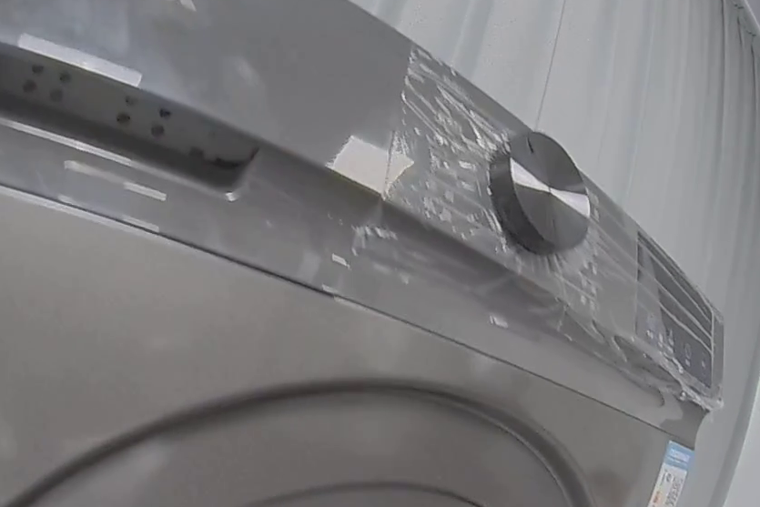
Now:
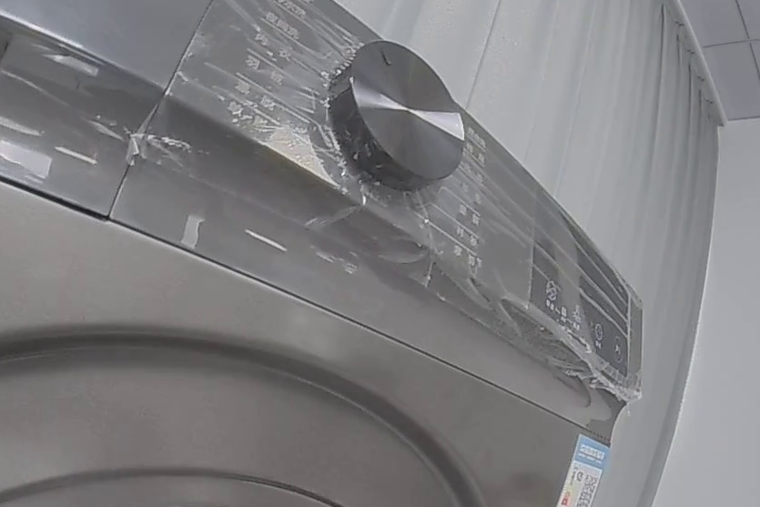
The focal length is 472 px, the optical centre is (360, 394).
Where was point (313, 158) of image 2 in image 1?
[483, 240]
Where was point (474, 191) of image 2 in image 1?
[592, 245]
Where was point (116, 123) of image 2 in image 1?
[342, 220]
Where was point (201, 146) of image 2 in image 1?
[403, 235]
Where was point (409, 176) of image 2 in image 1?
[549, 245]
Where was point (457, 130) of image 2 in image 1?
[584, 208]
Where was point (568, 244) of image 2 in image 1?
[660, 273]
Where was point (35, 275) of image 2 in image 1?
[280, 341]
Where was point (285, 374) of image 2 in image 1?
[451, 406]
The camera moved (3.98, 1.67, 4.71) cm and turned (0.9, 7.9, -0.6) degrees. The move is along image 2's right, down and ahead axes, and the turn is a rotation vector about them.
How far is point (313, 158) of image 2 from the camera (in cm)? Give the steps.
In image 1: (483, 240)
Lens distortion: too large to triangulate
Estimated depth: about 14.8 cm
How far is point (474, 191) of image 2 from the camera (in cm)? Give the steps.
In image 1: (592, 245)
Lens distortion: too large to triangulate
Estimated depth: about 20.5 cm
